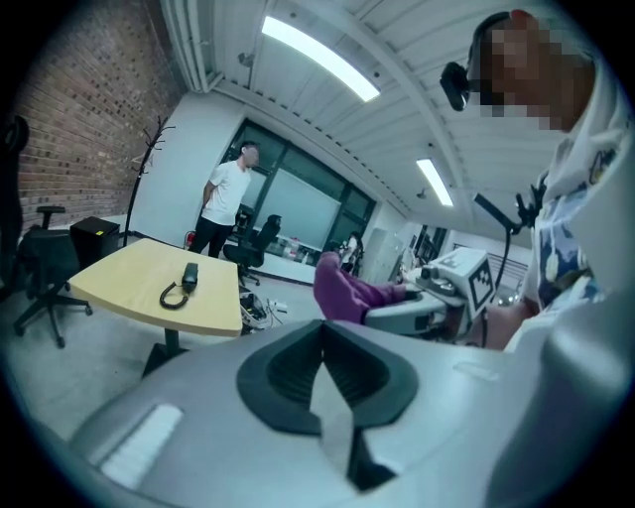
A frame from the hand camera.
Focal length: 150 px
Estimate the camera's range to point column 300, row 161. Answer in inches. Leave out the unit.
110.8
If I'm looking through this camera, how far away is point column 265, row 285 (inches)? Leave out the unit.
98.5
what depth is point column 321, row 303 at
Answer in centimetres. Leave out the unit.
16.8
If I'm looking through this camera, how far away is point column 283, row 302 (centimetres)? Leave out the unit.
221.4
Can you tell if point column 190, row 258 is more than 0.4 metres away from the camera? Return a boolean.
true
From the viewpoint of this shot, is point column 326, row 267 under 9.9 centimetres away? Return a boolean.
false
